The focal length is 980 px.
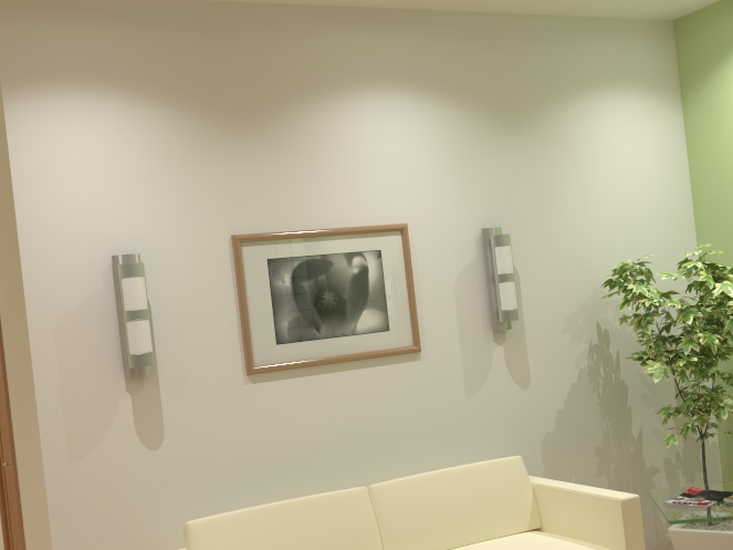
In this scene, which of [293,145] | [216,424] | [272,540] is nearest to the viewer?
[272,540]

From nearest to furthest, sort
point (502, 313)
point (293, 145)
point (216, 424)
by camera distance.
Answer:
point (216, 424), point (293, 145), point (502, 313)

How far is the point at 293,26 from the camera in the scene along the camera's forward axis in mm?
5117

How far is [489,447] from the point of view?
17.9 feet

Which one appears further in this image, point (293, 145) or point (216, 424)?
point (293, 145)

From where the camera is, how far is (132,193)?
4.67 meters

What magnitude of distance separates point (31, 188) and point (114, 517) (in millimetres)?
1558

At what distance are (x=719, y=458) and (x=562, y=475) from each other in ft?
4.07

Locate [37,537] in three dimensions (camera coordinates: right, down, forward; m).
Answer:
(-1.64, 1.30, 4.82)

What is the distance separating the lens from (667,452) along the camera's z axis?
6.03 m

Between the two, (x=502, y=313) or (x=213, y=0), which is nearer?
(x=213, y=0)

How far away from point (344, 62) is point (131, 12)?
1.13m

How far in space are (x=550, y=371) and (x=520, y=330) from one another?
31cm

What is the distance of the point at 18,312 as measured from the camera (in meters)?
4.65

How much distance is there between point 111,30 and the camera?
469 centimetres

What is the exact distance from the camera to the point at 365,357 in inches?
202

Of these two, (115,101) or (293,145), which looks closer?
(115,101)

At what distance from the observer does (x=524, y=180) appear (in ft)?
18.7

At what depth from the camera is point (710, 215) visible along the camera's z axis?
615 cm

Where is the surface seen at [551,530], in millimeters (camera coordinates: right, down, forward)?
(951, 1316, 5013)

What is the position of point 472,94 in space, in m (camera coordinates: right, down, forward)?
(0.60, -1.01, 5.58)

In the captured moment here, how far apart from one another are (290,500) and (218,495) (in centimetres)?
40

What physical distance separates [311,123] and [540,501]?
2300mm
